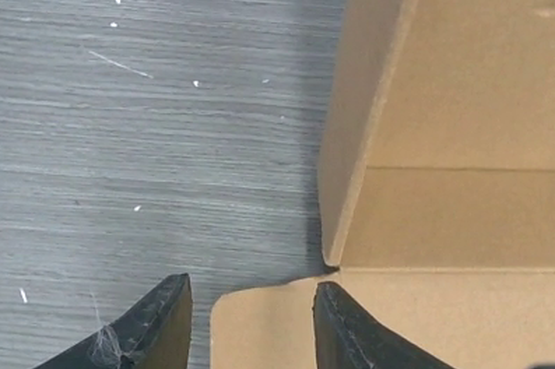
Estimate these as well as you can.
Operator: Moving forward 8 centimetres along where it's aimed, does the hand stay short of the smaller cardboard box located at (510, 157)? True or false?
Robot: True
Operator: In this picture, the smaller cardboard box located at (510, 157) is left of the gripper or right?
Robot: The smaller cardboard box located at (510, 157)? right.
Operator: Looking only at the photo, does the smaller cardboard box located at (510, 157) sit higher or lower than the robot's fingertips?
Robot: In the photo, the smaller cardboard box located at (510, 157) appears higher than the robot's fingertips.
